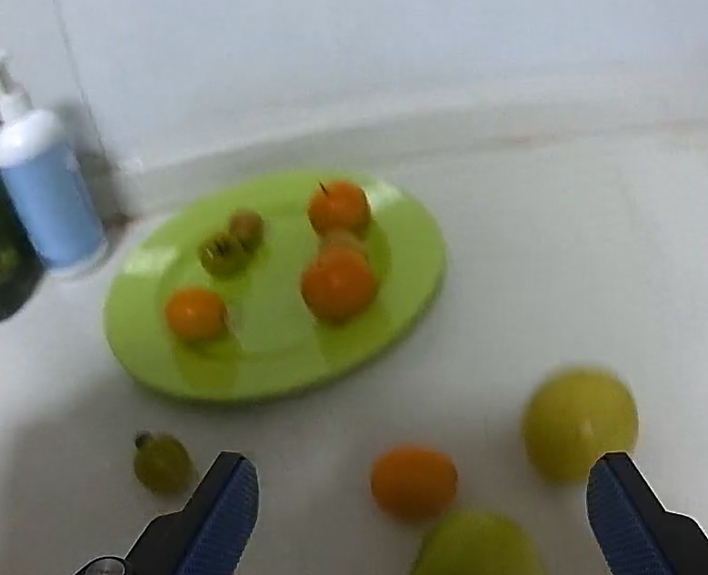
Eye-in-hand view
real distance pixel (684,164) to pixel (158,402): 0.45 m
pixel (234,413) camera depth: 0.29 m
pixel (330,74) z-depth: 0.43 m
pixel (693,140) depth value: 0.45 m
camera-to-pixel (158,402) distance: 0.30 m
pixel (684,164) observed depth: 0.42 m
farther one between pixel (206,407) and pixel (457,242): pixel (457,242)
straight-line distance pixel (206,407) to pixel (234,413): 0.02 m
